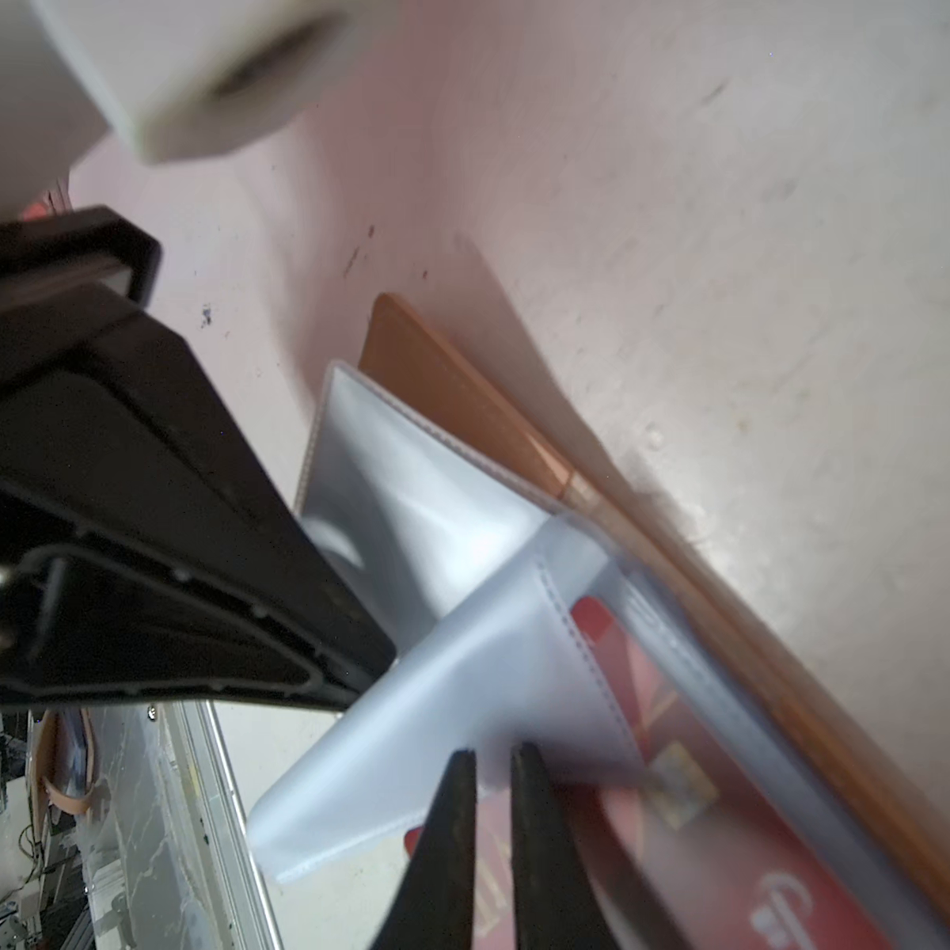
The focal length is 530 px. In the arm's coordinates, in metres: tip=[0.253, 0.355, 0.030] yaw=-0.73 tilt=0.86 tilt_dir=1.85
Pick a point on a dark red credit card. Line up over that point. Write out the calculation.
Dark red credit card: at (712, 862)
Spot straight below the gripper: (547, 740)
Gap right in the image ≈ 0.037 m
Gap up in the image ≈ 0.001 m
Image right, in the arm's axes = (cos(yaw), sin(yaw)) = (cos(-0.73), sin(-0.73)) = (0.745, -0.667)
Image up, in the arm's axes = (-sin(yaw), cos(yaw)) = (0.667, 0.745)
Move = gap right × image right + gap up × image up = 0.037 × (0.745, -0.667) + 0.001 × (0.667, 0.745) = (0.028, -0.024) m
Goal = tip + move = (0.253, 0.355) + (0.028, -0.024) = (0.281, 0.331) m
Length of the move = √(0.028² + (-0.024)²) = 0.037 m
Already lined up (within 0.02 m)? 0.037 ≥ 0.02, so no
